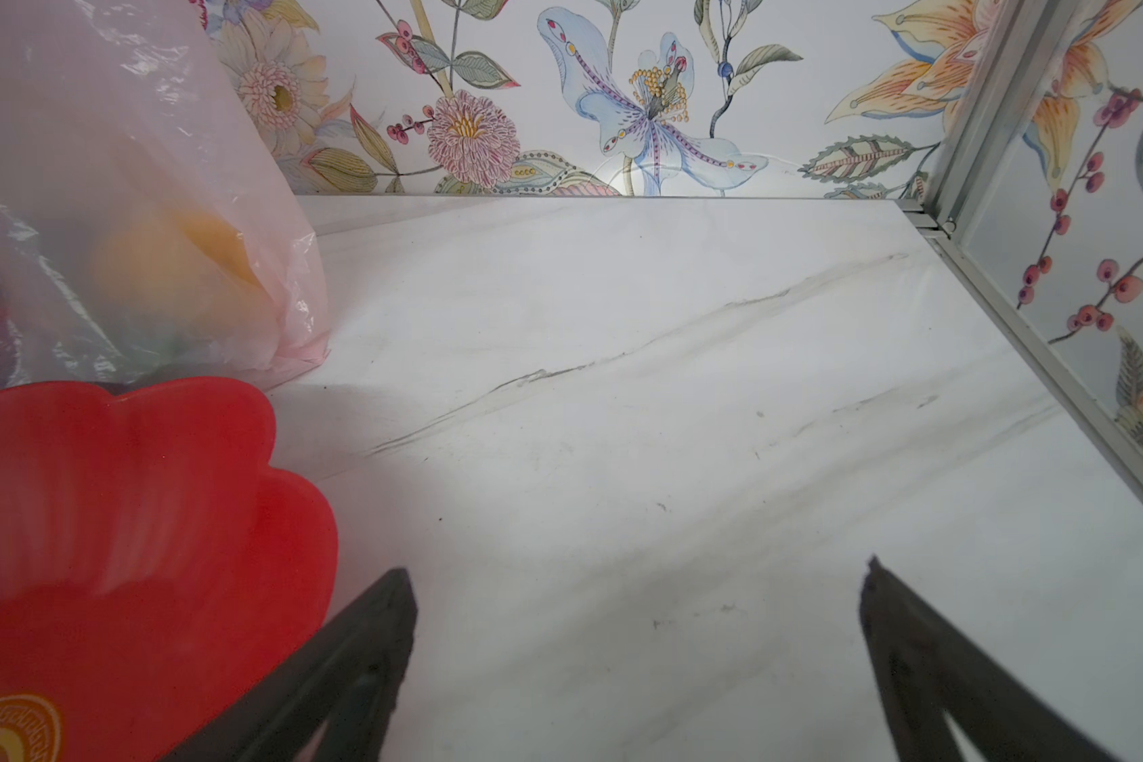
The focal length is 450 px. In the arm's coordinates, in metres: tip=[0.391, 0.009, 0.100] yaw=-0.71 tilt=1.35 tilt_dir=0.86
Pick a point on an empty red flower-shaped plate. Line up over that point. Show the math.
Empty red flower-shaped plate: pixel (141, 512)
Going straight down, the gripper lands at: (637, 720)
Offset right in the picture: about -0.201 m
Offset up in the picture: about 0.058 m
Picture right, in the arm's axes = (cos(yaw), sin(yaw)) = (cos(-0.71), sin(-0.71)) = (0.758, -0.652)
Picture up, in the arm's axes = (-sin(yaw), cos(yaw)) = (0.652, 0.758)
Move = offset right * picture right + offset up * picture up = -0.201 * (0.758, -0.652) + 0.058 * (0.652, 0.758) = (-0.115, 0.175) m
Goal = tip + move = (0.391, 0.009) + (-0.115, 0.175) = (0.276, 0.184) m
Distance to move = sqrt((-0.115)^2 + 0.175^2) = 0.209 m
Lined up before moving (within 0.02 m)? 0.209 >= 0.02, so no
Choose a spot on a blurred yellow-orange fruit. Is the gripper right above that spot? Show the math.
Blurred yellow-orange fruit: pixel (168, 251)
Going straight down, the gripper lands at: (637, 720)
Offset right in the picture: about -0.251 m
Offset up in the picture: about 0.172 m
Picture right, in the arm's axes = (cos(yaw), sin(yaw)) = (cos(-0.71), sin(-0.71)) = (0.758, -0.652)
Picture up, in the arm's axes = (-sin(yaw), cos(yaw)) = (0.652, 0.758)
Move = offset right * picture right + offset up * picture up = -0.251 * (0.758, -0.652) + 0.172 * (0.652, 0.758) = (-0.078, 0.294) m
Goal = tip + move = (0.391, 0.009) + (-0.078, 0.294) = (0.313, 0.303) m
Distance to move = sqrt((-0.078)^2 + 0.294^2) = 0.304 m
Lined up (within 0.02 m)? 0.304 >= 0.02, so no
